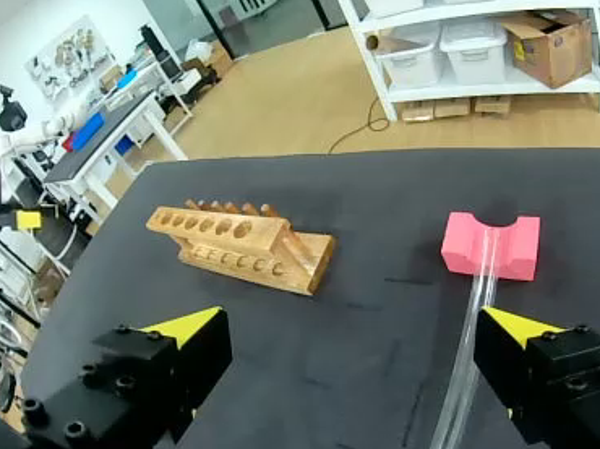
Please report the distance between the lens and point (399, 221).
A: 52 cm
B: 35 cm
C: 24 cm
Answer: B
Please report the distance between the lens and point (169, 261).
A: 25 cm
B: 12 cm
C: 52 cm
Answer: C
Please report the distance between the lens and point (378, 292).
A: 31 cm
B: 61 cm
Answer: A
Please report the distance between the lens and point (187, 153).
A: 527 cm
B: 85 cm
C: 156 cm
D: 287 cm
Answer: D
